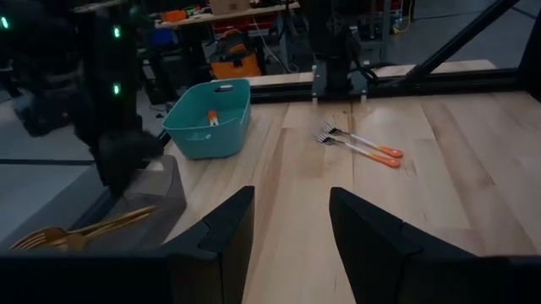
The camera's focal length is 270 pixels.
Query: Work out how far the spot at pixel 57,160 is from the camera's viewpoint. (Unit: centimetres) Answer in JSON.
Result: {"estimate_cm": 236.5}
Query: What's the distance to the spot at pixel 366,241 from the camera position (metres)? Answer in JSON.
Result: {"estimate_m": 0.075}
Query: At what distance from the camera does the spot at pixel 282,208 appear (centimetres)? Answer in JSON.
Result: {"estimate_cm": 39.3}
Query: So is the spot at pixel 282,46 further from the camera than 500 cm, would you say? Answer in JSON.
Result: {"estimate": false}
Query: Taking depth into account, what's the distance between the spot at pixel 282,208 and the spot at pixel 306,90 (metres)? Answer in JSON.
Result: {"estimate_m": 0.357}
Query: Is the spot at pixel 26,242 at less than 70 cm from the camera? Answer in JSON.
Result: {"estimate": true}
